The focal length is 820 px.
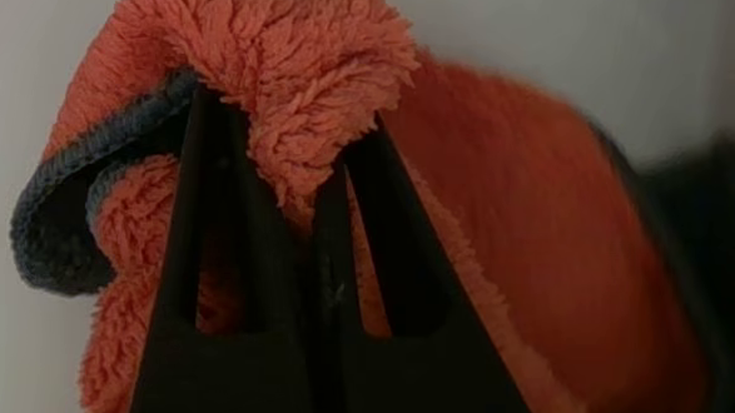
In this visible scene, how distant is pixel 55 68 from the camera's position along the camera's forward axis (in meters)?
0.156

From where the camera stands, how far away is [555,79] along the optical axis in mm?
168

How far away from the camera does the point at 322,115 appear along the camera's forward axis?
0.335 ft

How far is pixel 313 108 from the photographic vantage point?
102 millimetres

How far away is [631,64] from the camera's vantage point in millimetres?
167

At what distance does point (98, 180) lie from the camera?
0.119 metres

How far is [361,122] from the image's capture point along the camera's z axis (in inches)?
4.16

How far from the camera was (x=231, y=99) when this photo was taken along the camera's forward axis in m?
0.109

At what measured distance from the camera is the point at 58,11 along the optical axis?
6.20 inches
